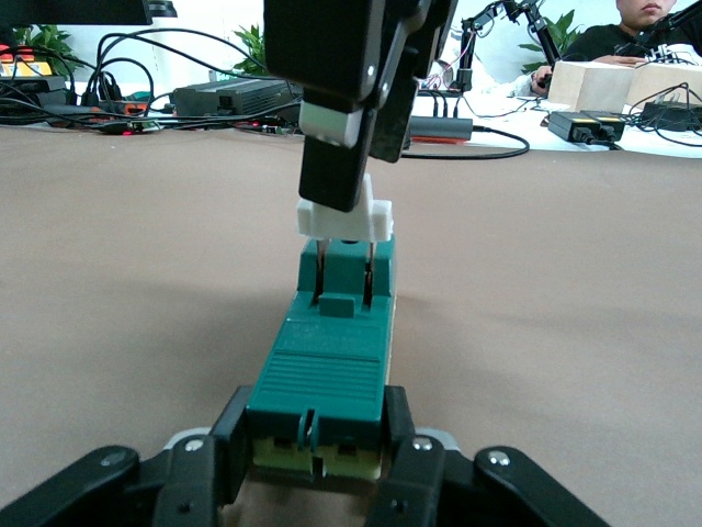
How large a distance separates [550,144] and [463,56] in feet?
2.077

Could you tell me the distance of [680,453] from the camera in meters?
0.154

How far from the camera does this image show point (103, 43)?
0.701m

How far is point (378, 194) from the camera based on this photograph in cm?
40.1

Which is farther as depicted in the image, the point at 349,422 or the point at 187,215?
the point at 187,215

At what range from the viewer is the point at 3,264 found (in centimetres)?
27.6

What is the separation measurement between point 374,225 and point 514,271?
13.9 centimetres

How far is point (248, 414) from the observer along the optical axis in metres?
0.134

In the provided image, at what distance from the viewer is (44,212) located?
35.5cm

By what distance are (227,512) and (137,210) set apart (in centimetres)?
29.7

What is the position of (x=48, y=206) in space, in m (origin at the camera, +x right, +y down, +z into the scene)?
(-0.265, -0.053, 0.366)

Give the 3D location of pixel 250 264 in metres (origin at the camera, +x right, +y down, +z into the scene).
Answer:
(-0.068, -0.003, 0.280)

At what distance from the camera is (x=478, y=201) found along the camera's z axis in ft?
1.277

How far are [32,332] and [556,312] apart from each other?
0.276 meters

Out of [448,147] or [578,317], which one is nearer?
[578,317]

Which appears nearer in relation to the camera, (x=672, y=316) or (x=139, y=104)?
(x=672, y=316)

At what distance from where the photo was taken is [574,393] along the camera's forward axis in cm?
18.0

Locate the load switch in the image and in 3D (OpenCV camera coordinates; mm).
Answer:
(329, 362), at (-9, 33, 149)
